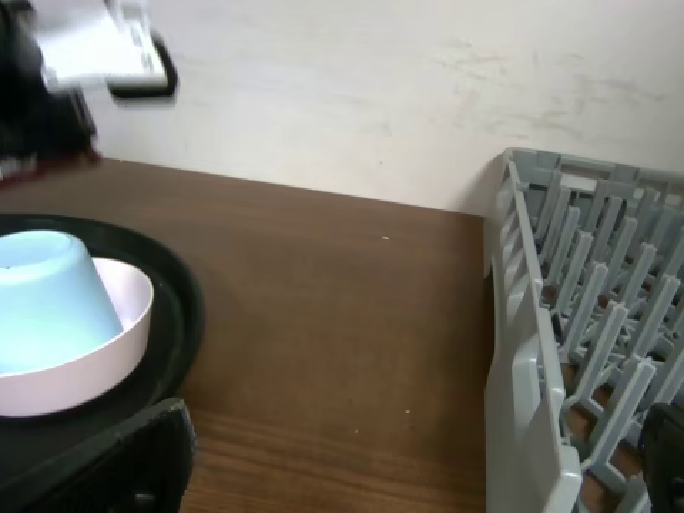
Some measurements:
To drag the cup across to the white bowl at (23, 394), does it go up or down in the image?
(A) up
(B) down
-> B
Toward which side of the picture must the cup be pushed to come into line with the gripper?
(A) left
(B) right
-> B
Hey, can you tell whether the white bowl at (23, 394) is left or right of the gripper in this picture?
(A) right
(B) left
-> B
